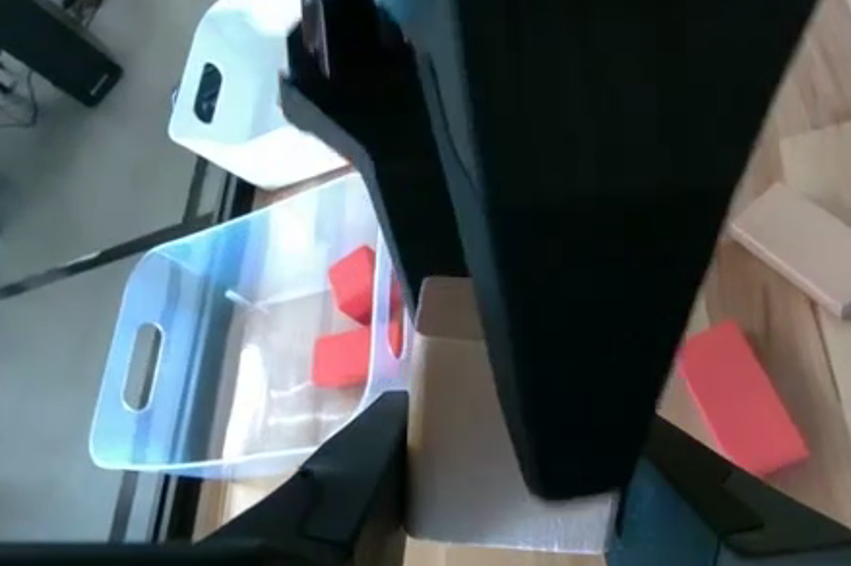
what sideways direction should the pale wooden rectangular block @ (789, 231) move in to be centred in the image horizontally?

left

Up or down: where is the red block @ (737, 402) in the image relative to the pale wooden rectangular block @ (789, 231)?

down

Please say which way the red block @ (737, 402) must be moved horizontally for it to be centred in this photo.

left

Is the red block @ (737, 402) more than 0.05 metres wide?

No

